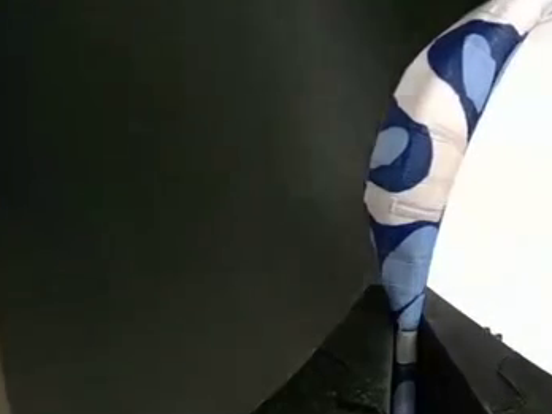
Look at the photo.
Input: What's the camera depth reading for the spot at (159,195)?
A: 12.1 centimetres
B: 22.7 centimetres
Output: B
Input: please estimate depth for the spot at (72,311)
A: 35.1 centimetres
B: 24.1 centimetres
Output: B
Input: depth from camera for the spot at (321,148)
A: 12.5 centimetres
B: 7.5 centimetres
C: 34.3 centimetres
D: 20.7 centimetres
Output: D
Input: I want to know how far the spot at (321,148) is from the spot at (16,64).
A: 13.4 centimetres
B: 8.3 centimetres
Output: A
Input: Which is more close to camera, the spot at (316,325) or the spot at (24,403)?
A: the spot at (316,325)
B: the spot at (24,403)
Output: A
Input: At what distance from the camera does the spot at (5,10) appear?
A: 23.8 centimetres
B: 4.8 centimetres
C: 8.2 centimetres
D: 13.9 centimetres
Output: A
